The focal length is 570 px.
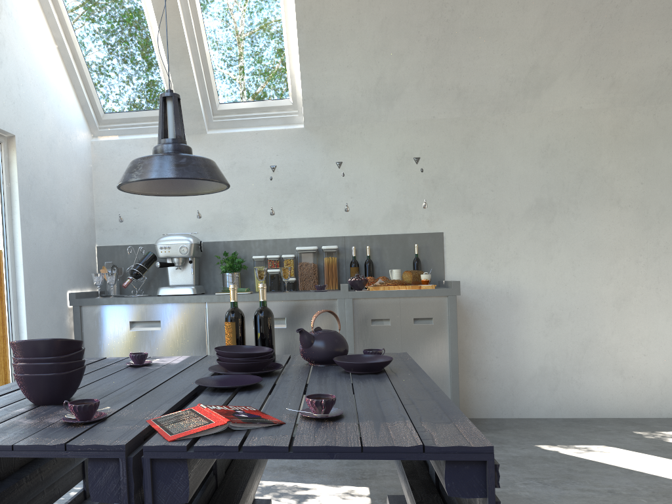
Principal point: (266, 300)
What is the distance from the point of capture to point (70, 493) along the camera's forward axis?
10.5 feet

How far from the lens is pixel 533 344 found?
14.7ft

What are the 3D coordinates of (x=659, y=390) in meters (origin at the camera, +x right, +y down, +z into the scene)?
(3.00, 0.68, 4.37)

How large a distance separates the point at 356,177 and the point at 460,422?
3.42m

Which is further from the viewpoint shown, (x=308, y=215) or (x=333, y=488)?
(x=308, y=215)

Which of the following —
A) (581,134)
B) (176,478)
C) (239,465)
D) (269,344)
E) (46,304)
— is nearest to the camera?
(176,478)

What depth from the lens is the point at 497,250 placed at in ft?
14.7

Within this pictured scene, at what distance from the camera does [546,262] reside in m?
4.43

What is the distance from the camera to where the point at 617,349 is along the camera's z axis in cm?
439

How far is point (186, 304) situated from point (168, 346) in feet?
1.14

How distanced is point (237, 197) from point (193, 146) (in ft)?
1.83

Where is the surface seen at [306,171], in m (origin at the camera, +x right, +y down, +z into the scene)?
(0.35, -1.04, 4.62)

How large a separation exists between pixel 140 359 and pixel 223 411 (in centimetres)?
110

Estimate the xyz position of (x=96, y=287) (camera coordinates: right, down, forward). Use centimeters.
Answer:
(-142, -12, 483)

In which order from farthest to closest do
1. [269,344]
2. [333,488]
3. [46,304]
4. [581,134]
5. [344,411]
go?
[581,134]
[46,304]
[333,488]
[269,344]
[344,411]

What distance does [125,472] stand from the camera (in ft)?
4.30

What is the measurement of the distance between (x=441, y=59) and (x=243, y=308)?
2.30 m

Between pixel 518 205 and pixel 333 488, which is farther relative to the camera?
pixel 518 205

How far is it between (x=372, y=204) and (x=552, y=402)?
207 cm

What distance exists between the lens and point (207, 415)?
58.1 inches

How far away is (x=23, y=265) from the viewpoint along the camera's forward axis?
3710 millimetres

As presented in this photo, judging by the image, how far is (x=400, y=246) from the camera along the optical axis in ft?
14.9

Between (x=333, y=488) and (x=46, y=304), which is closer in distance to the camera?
(x=333, y=488)
